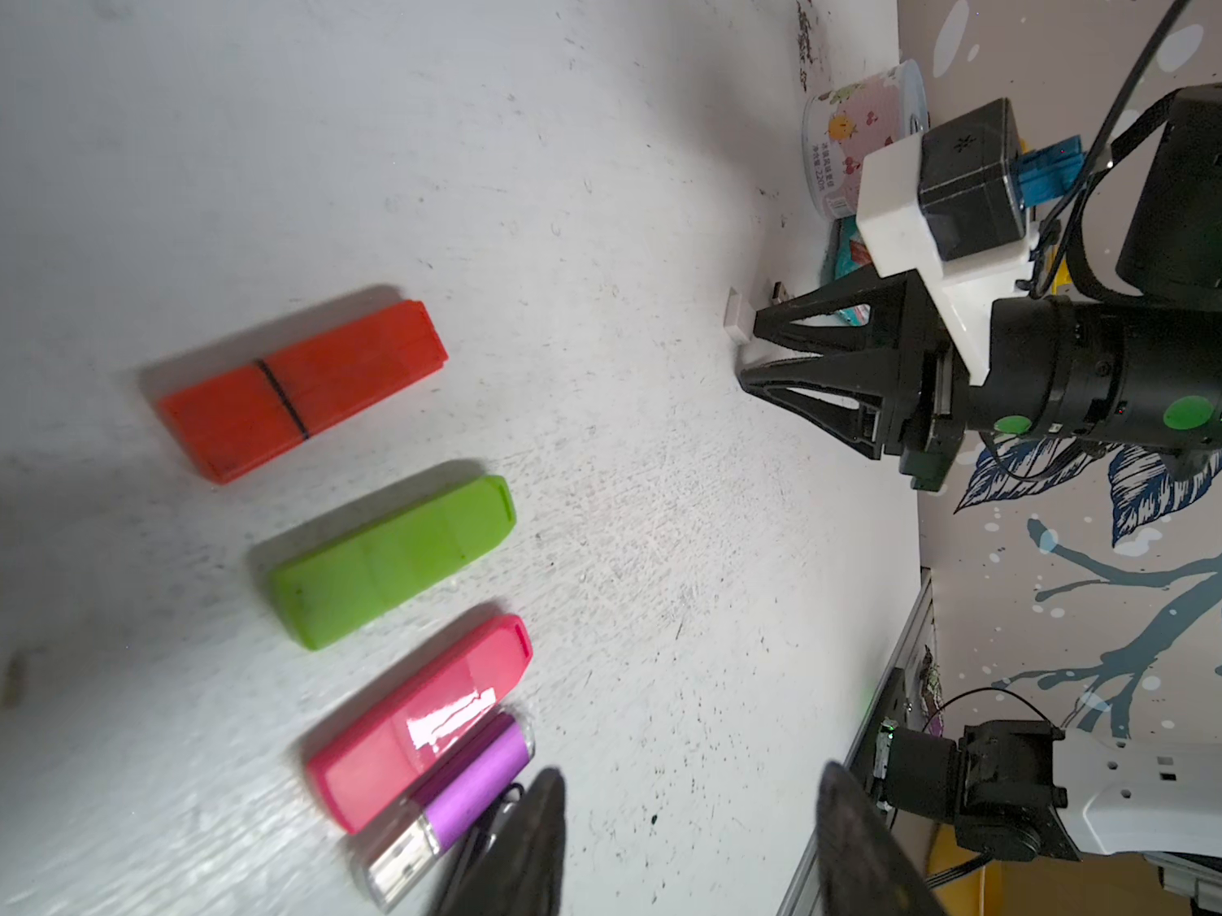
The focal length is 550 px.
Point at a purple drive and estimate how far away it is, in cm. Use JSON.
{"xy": [474, 774], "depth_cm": 14.7}
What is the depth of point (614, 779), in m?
0.205
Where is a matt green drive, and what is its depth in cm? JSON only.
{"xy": [393, 562], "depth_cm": 12.7}
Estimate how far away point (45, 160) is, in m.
0.087
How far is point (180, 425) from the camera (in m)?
0.096
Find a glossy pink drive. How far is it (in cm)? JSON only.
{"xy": [424, 722], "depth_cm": 13.4}
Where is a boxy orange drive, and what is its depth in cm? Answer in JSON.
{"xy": [302, 390], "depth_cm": 11.1}
